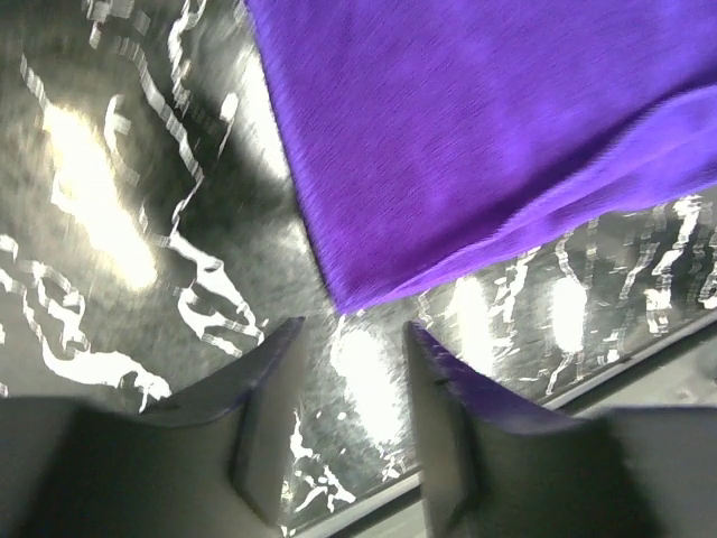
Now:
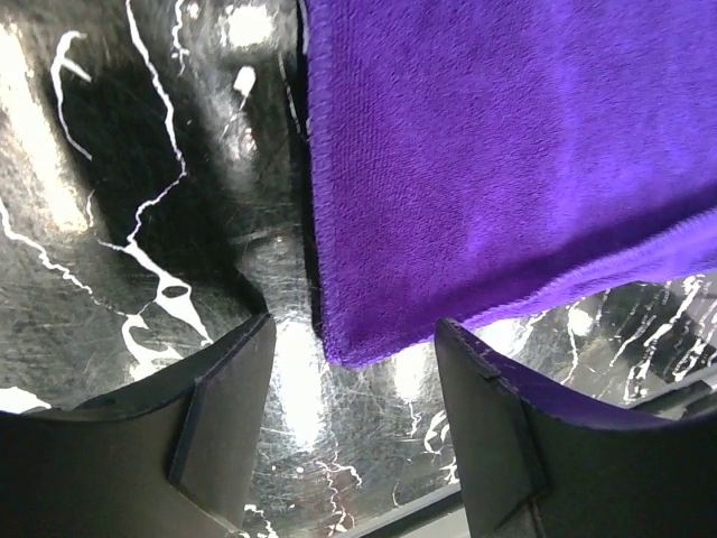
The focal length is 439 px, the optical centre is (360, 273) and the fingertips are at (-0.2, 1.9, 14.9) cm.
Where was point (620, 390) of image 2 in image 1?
[642, 322]
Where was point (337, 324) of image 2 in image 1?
[335, 277]
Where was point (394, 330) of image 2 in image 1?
[384, 278]
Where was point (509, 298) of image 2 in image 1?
[477, 238]
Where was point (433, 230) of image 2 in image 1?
[399, 191]
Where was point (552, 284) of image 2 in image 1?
[513, 220]
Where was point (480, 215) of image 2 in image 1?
[437, 173]
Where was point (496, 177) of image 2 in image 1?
[441, 140]
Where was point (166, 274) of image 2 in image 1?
[203, 255]
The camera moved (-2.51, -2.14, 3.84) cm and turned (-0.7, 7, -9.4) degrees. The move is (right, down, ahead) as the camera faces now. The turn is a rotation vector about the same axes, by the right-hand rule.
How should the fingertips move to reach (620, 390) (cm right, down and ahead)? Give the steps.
Same point in image 1: (642, 322)
Lens distortion: small
With the camera's turn undone = (642, 322) rotated by (0.7, -7, 9.4) degrees = (561, 352)
Shift in x = 561 - 620 = -59 px
Pixels from centre = 561 - 360 = 201 px
Depth = (focal length * move right - pixels from centre * move ahead) / shift = (439 * (-2.51) - 201 * 3.84) / (-59) = (-1101.89 - 771.84) / (-59) = -1873.73 / (-59) = 31.8 cm
Right of the camera ≈ 19.1 cm
Down from the camera ≈ 8.6 cm
Offset = (right, down, depth) - fingertips = (19.1, 8.6, 31.8) - (-0.2, 1.9, 14.9) = (19.3, 6.7, 16.9) cm
Between the fingers? no
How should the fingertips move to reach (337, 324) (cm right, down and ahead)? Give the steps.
Same point in image 1: (335, 277)
Lens distortion: small
With the camera's turn undone = (335, 277) rotated by (0.7, -7, 9.4) degrees = (281, 263)
Shift in y = 263 - 324 = -61 px
Pixels from centre = 263 - 273 = -10 px
Depth = (focal length * move down - pixels from centre * move ahead) / shift = (439 * (-2.14) - (-10) * 3.84) / (-61) = (-939.46 - (-38.4)) / (-61) = -901.06 / (-61) = 14.8 cm
Right of the camera = (x - centre x) * depth / focal length = (337 - 360) * 14.8 / 439 = -0.8 cm
Down from the camera = (y - centre y) * depth / focal length = (324 - 273) * 14.8 / 439 = 1.7 cm
Offset = (right, down, depth) - fingertips = (-0.8, 1.7, 14.8) - (-0.2, 1.9, 14.9) = (-0.6, -0.2, -0.1) cm
Between the fingers? yes
